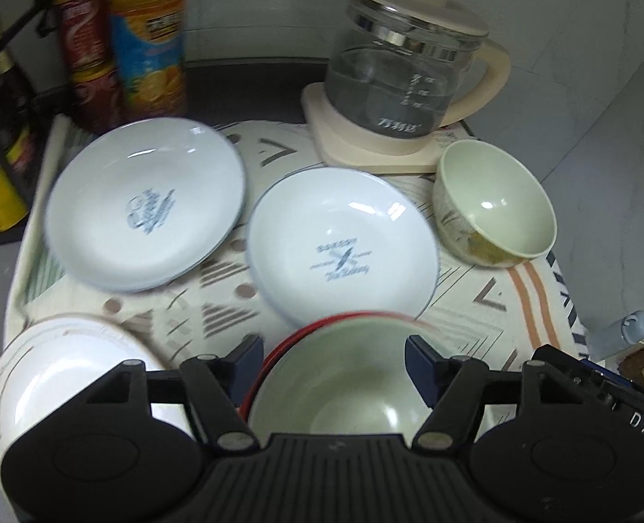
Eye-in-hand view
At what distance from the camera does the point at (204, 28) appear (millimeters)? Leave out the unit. 328
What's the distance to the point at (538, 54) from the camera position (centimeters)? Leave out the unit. 44.3
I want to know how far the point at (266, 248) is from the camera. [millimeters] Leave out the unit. 290
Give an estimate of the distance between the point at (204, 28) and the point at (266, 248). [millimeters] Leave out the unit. 293
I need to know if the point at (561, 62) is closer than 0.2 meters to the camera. Nope
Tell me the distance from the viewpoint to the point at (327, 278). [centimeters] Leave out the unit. 30.2
